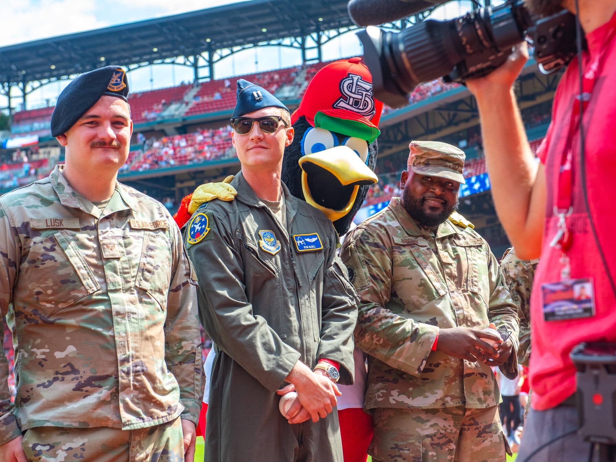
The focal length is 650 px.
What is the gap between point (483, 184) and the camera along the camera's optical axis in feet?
57.6

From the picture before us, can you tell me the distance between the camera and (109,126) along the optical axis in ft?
8.05

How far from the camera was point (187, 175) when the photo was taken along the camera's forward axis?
1093 inches

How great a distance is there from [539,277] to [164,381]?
5.15ft

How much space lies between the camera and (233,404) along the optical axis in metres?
2.59

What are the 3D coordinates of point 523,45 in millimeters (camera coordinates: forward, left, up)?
(1349, -447, 384)

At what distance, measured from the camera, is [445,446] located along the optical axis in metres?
2.96

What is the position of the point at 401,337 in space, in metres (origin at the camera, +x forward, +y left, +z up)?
(2.97, -0.43, -0.49)

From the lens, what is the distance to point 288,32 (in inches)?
1122

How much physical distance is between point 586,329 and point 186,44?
3105cm

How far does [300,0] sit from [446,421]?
25365mm

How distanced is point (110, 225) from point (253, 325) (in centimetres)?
66

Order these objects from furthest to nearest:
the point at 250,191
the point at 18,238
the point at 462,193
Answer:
the point at 462,193 → the point at 250,191 → the point at 18,238

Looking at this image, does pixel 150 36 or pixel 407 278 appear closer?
pixel 407 278

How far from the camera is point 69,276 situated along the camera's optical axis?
225 cm

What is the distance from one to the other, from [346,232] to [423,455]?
1.25 m

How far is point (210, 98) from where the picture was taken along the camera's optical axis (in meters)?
29.7

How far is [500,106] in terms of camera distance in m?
1.35

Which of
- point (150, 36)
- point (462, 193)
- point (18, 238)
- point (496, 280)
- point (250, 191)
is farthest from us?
point (150, 36)

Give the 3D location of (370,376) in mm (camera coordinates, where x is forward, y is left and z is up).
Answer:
(3169, -306, -707)

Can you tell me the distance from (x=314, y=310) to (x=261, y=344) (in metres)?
0.37

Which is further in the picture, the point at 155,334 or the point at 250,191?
the point at 250,191
